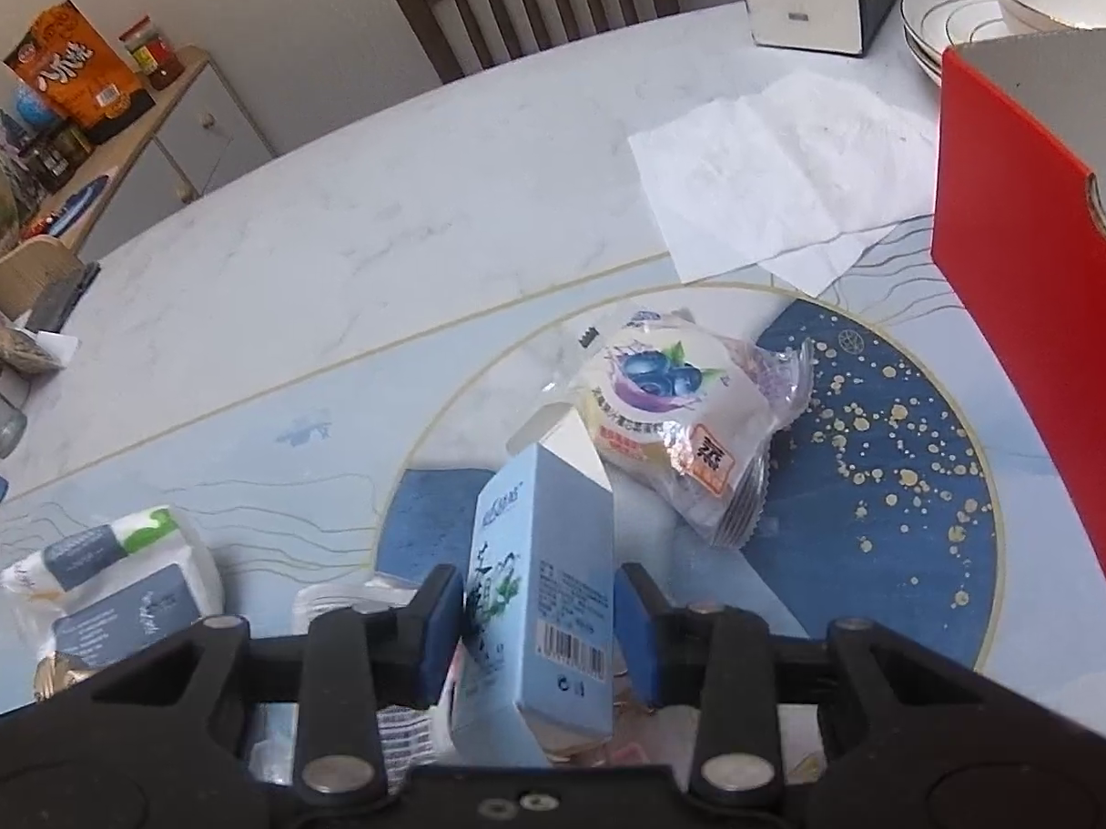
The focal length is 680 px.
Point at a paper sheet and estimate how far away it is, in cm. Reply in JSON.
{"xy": [775, 173], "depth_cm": 33.2}
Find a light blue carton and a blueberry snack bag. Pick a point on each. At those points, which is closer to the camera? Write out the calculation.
Light blue carton: pixel (547, 528), depth: about 14.3 cm
Blueberry snack bag: pixel (674, 409), depth: about 21.9 cm
Depths: 14.3 < 21.9
Closer to the camera: light blue carton
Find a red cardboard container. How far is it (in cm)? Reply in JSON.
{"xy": [1084, 382], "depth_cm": 17.2}
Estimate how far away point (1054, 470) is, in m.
0.201
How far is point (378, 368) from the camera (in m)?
0.350
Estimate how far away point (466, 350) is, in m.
0.335
